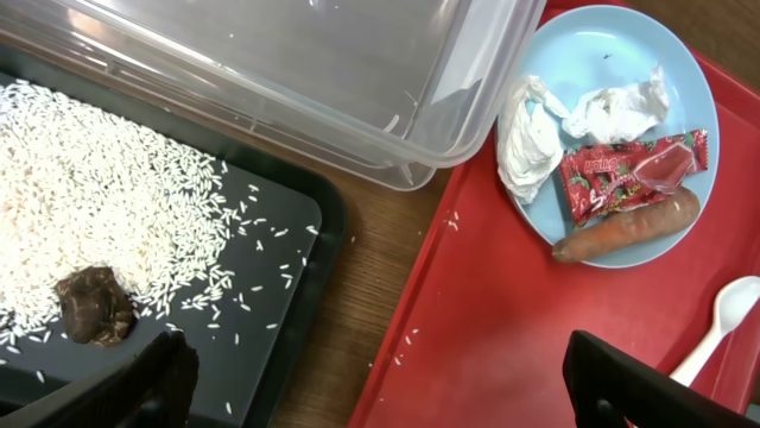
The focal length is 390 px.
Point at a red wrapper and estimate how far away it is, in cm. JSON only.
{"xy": [629, 172], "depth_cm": 26.2}
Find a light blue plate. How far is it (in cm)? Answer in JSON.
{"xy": [587, 50], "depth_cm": 28.4}
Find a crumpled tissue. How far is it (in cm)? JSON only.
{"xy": [529, 119], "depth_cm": 23.8}
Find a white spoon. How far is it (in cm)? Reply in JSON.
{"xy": [713, 333], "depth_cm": 29.9}
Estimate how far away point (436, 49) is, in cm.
25.9
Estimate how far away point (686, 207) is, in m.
0.26
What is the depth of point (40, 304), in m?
0.21
